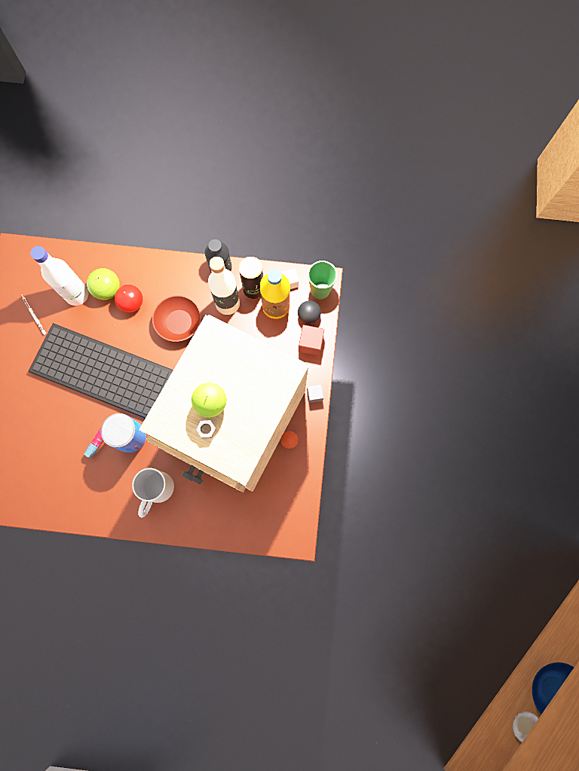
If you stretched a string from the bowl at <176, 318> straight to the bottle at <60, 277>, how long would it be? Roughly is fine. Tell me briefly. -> My estimate is 0.3 m.
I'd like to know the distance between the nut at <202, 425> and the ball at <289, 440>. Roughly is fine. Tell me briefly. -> roughly 0.3 m
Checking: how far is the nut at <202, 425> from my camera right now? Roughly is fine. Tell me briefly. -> 1.1 m.
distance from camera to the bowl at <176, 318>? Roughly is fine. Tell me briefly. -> The depth is 1.4 m.
